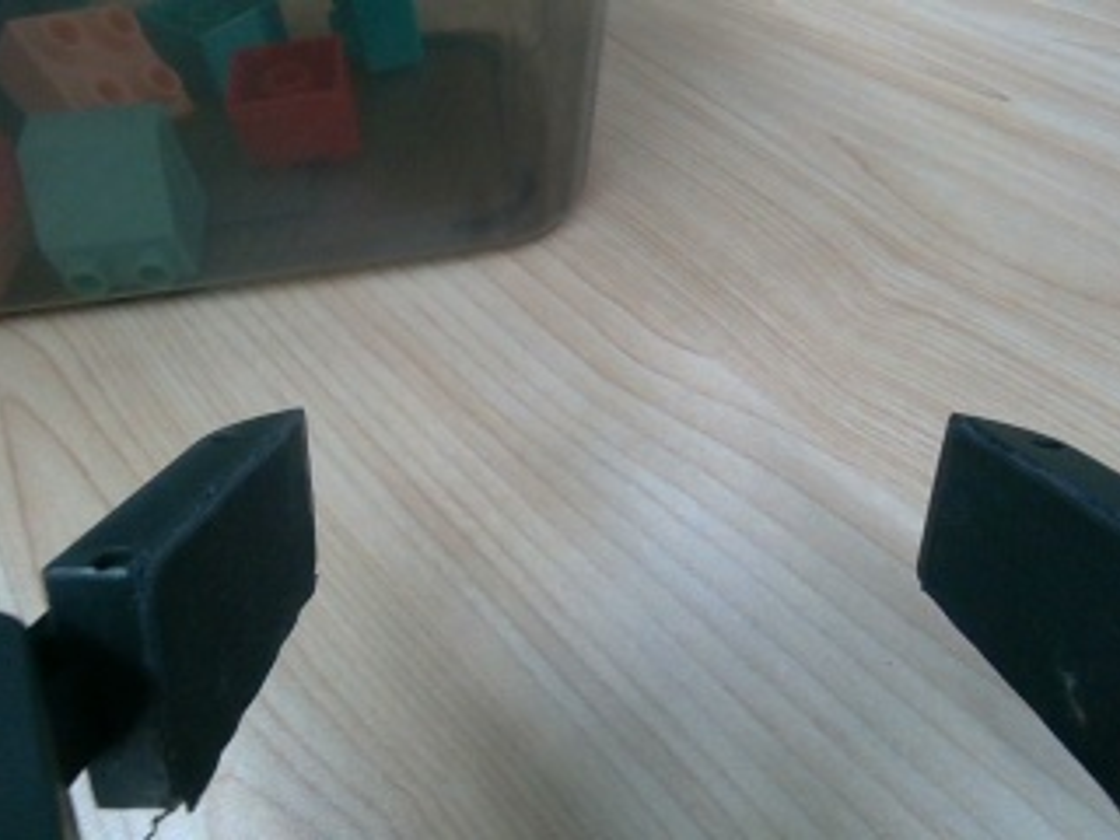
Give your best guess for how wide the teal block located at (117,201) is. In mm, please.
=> Around 37 mm, I'd say.
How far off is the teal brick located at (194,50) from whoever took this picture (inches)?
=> About 5.7 in from the camera.
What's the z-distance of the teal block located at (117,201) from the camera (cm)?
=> About 16.8 cm from the camera.
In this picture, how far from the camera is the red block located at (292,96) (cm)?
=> Its depth is about 15.5 cm.
